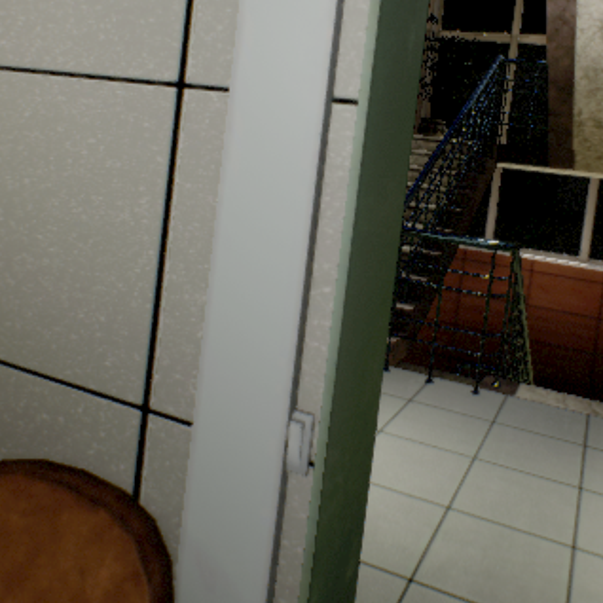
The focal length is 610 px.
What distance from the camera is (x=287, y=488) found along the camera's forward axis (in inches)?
35.6

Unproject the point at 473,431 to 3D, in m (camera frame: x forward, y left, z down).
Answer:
(3.36, -0.95, 0.68)

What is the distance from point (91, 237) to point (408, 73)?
558mm

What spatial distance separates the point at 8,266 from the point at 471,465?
2.44m

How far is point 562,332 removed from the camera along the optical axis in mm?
8380

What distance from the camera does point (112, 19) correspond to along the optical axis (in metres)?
0.93

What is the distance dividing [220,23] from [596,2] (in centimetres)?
418

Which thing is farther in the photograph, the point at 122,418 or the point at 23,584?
the point at 122,418

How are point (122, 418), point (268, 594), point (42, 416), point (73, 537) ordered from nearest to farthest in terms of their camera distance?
point (73, 537) < point (268, 594) < point (122, 418) < point (42, 416)

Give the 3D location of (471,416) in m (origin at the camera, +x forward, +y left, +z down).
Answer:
(3.56, -1.00, 0.64)

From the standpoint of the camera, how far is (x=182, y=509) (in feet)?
3.27

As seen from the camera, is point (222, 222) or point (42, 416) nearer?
point (222, 222)

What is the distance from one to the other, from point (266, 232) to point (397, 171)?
228 millimetres

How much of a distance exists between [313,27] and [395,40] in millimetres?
123

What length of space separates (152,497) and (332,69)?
692 mm

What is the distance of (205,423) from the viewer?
3.04 ft

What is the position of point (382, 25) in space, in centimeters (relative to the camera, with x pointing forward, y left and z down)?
(74, -11, -36)

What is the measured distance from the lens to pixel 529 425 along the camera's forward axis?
3483mm

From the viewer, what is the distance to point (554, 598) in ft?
7.03

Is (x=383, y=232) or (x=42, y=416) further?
(x=42, y=416)

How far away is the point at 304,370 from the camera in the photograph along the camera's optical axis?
2.83 feet

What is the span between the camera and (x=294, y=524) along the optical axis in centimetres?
91

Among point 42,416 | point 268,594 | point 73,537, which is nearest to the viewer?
point 73,537
